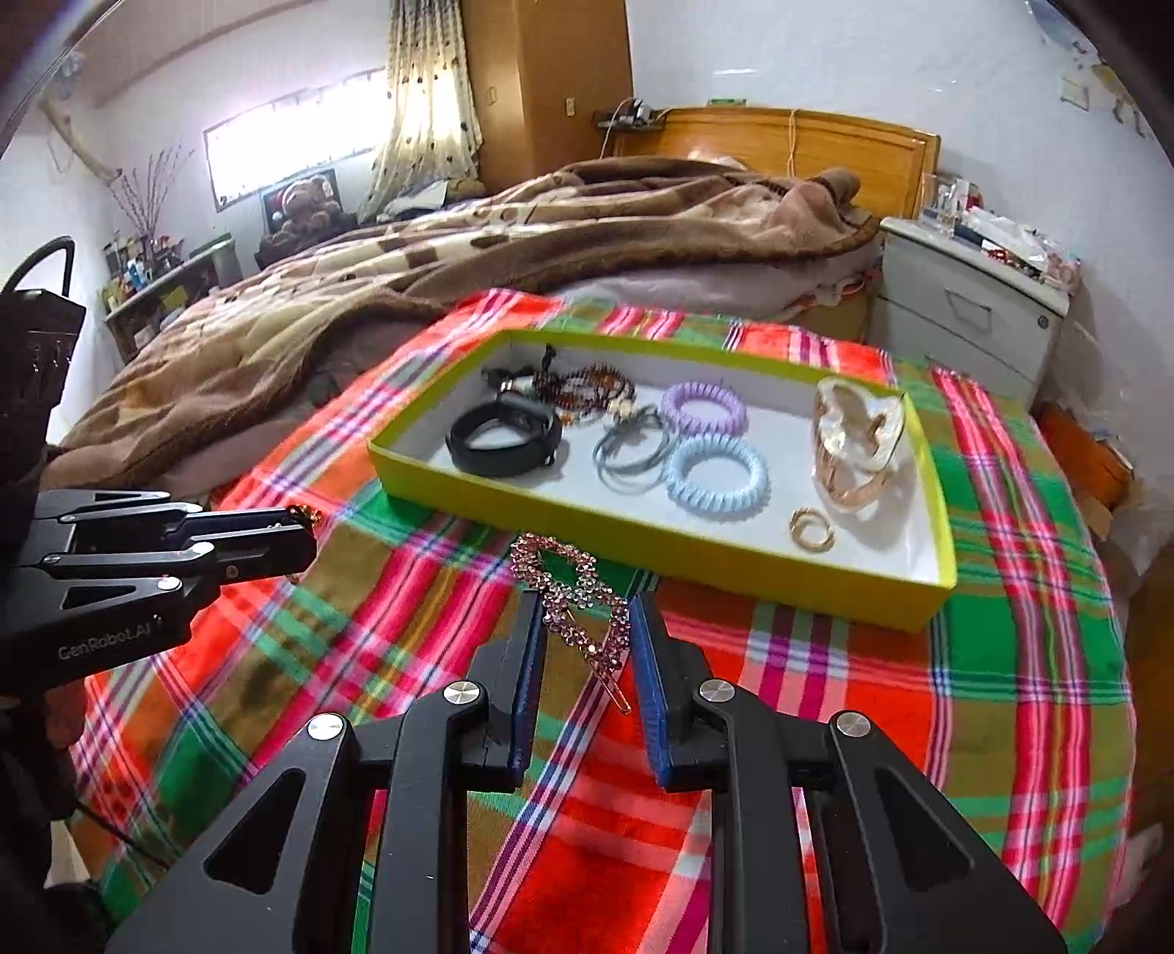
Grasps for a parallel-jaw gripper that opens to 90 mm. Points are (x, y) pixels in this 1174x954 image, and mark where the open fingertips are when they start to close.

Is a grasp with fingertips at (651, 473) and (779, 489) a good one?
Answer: Yes

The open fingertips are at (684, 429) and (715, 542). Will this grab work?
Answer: No

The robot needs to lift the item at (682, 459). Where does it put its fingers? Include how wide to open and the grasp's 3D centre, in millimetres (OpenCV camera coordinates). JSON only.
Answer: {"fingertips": [[670, 440], [768, 521]], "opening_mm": 73, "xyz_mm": [66, -8, 219]}

